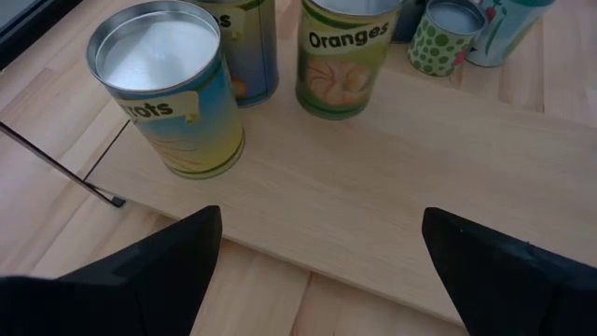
To widen the gap between the teal can near [513, 14] and the bench can near [245, 17] by moving only the bench can near [245, 17], should it be shoved right or left in the image? Answer in JSON.
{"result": "left"}
Would a small pan to the left move the teal can near [513, 14] closer to the edge of the picture? Answer in JSON.
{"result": "yes"}
Should a stitched panorama frame go on the right or left edge to reveal more space on the side of the gripper opposite the bench can near [245, 17]? Answer in JSON.
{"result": "right"}
Suppose the lens is sharp at the distance of the teal can near [513, 14]. Is the bench can near [245, 17] blurry from being behind the focus or in front of the focus? Answer in JSON.
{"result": "in front of the focus"}
